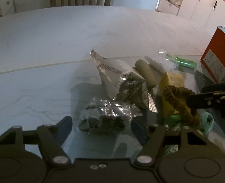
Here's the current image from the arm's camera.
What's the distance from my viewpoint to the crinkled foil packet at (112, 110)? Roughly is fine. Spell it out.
One hundred thirty-seven millimetres

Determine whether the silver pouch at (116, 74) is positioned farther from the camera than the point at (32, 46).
No

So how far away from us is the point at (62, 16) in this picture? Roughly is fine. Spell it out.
Three hundred forty-one millimetres

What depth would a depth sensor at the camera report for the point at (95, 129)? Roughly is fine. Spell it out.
One hundred forty-nine millimetres

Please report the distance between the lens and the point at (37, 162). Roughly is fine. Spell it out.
Fifty-four millimetres

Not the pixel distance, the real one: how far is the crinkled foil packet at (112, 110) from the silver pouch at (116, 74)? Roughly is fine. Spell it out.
Forty-eight millimetres

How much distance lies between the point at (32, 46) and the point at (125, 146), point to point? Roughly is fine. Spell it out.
Two hundred fifty-one millimetres

